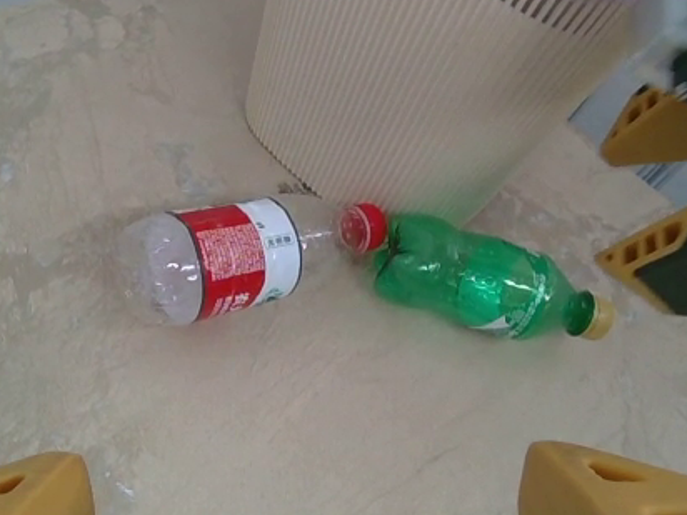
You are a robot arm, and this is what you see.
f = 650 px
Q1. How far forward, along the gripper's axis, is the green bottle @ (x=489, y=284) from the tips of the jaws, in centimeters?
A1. 28.8

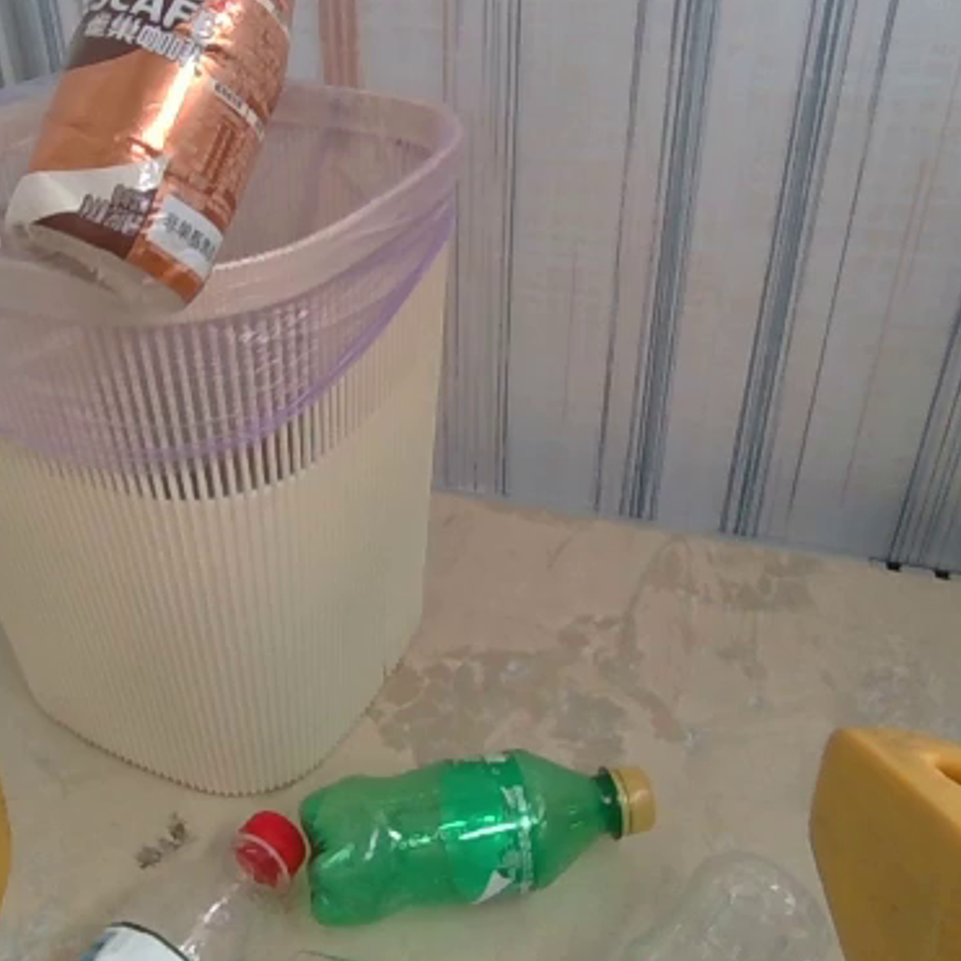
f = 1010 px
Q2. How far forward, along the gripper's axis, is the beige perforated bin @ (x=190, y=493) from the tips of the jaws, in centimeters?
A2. 27.1

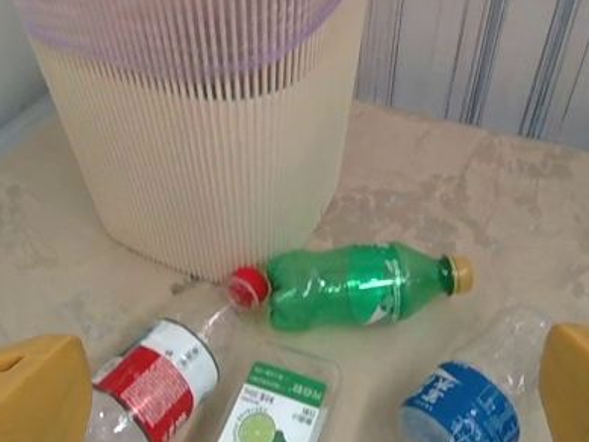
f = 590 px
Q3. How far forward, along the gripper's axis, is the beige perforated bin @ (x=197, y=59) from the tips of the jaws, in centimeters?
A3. 26.2

